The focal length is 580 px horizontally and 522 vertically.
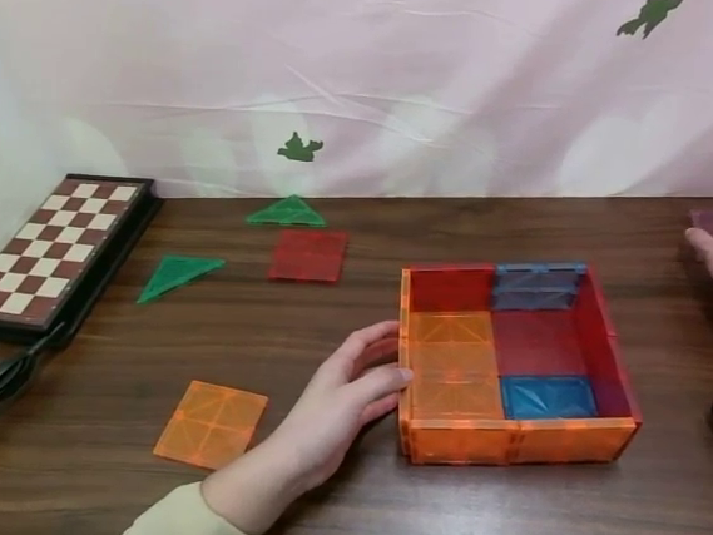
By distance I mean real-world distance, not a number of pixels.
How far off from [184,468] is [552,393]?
312mm

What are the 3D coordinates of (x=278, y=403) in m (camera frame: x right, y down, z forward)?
(-0.068, 0.131, 0.508)

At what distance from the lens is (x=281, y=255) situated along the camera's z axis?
628mm

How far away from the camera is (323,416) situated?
1.282ft

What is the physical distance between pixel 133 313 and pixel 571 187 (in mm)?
495

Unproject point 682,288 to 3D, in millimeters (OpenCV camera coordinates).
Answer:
(311, 22, 554)

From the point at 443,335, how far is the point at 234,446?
0.211 meters

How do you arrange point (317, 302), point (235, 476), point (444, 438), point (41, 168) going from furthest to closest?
point (41, 168)
point (317, 302)
point (444, 438)
point (235, 476)

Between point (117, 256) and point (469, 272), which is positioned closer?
point (469, 272)

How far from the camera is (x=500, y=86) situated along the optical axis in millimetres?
536

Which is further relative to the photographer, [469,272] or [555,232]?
[555,232]

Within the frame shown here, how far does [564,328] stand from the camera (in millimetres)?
542

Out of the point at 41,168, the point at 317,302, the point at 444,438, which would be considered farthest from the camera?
the point at 41,168

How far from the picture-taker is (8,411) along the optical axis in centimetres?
52.9

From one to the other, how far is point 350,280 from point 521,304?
0.169 m

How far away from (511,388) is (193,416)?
0.275 metres

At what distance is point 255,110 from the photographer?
580mm

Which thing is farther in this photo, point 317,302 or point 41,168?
point 41,168

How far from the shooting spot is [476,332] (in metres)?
0.535

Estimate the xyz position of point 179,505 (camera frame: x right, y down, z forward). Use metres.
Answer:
(-0.114, 0.171, 0.379)

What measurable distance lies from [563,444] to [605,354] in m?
0.088

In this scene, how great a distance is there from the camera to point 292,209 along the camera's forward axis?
0.672 m

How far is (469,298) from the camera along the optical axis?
1.742 ft
